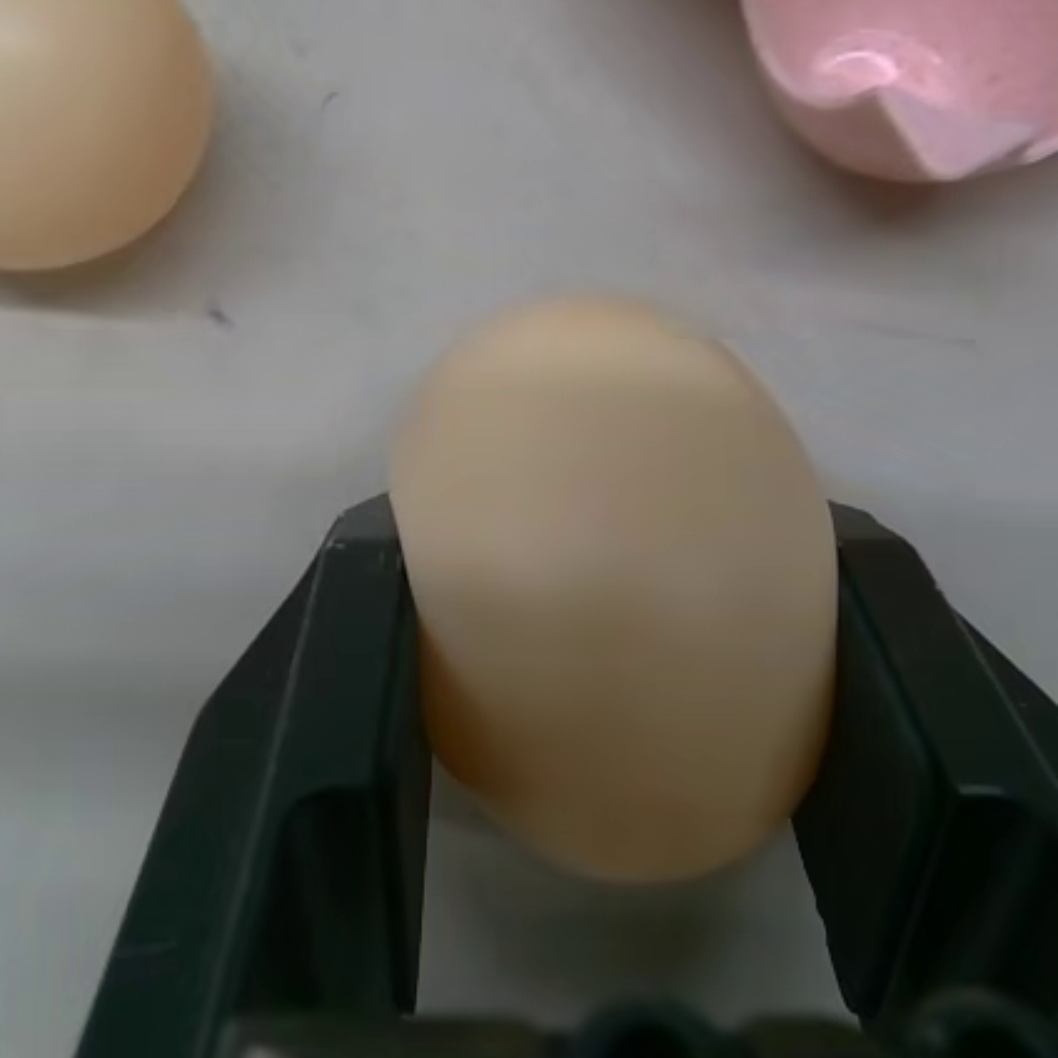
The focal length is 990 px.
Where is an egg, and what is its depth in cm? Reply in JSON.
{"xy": [610, 507], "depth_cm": 7.1}
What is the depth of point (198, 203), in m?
0.109
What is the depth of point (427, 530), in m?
0.078
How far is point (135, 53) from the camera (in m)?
0.090
